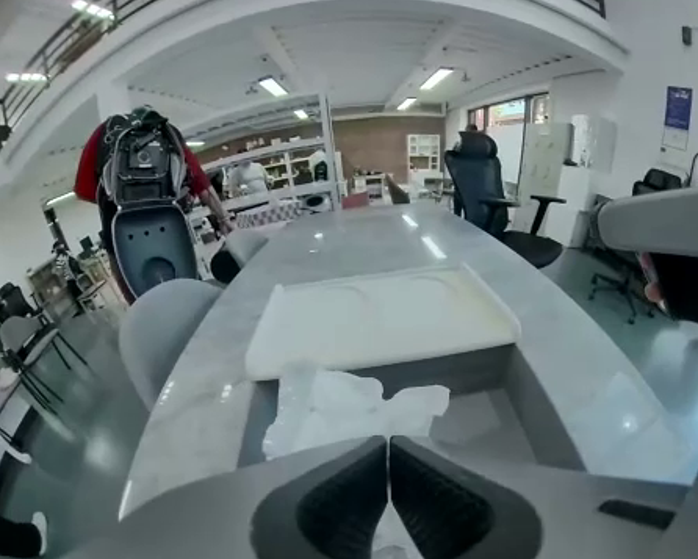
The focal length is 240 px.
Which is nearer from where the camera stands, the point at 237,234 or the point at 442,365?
the point at 442,365

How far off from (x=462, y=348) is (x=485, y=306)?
0.214 ft

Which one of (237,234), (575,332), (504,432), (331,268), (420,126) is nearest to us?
(504,432)

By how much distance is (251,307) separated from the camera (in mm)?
425

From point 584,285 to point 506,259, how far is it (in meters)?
2.081

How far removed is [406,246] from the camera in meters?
0.587

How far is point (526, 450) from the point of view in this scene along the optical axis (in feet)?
0.435

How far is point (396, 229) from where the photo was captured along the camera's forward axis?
2.408 ft

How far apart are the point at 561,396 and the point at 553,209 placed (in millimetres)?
3654

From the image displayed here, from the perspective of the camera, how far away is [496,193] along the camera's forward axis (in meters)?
1.378

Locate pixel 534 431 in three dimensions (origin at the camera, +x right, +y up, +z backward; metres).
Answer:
(0.154, -0.123, -0.134)

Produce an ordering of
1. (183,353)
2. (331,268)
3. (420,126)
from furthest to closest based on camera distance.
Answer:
1. (420,126)
2. (331,268)
3. (183,353)

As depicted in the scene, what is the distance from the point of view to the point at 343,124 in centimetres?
485.0

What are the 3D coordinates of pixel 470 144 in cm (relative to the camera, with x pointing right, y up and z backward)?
(72.4, 88.1, -131.3)

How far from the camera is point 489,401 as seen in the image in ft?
0.599

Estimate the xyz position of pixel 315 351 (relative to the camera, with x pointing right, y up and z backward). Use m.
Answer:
(-0.029, -0.059, -0.192)

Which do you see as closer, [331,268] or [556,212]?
[331,268]

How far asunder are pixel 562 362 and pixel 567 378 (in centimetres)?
2.6

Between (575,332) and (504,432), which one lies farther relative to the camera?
(575,332)

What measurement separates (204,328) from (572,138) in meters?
4.040

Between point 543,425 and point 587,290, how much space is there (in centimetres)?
237.4

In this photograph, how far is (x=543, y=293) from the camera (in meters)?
0.335

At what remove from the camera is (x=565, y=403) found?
16.0 cm
